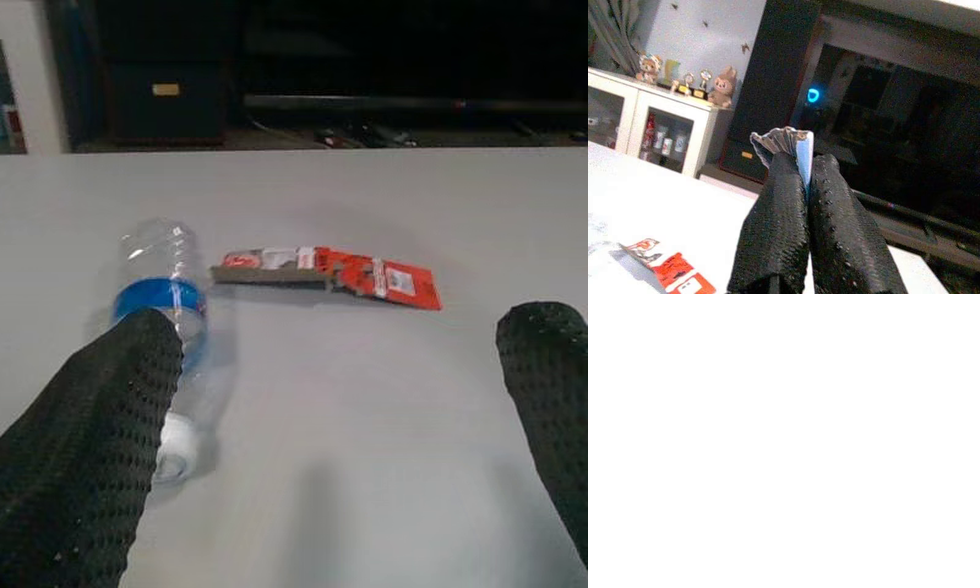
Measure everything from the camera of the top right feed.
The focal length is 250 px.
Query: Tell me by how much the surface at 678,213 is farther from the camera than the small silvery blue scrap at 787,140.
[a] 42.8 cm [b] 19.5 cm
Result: a
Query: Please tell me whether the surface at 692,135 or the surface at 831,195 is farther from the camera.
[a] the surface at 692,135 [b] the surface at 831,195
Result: a
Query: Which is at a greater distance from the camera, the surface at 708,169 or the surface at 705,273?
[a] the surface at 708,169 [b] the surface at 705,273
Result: a
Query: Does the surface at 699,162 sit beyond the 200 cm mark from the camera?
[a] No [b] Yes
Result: a
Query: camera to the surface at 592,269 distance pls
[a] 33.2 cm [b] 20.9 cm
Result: a
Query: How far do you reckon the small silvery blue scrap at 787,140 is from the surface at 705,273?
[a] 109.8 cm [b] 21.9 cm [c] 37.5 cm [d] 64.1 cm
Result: c
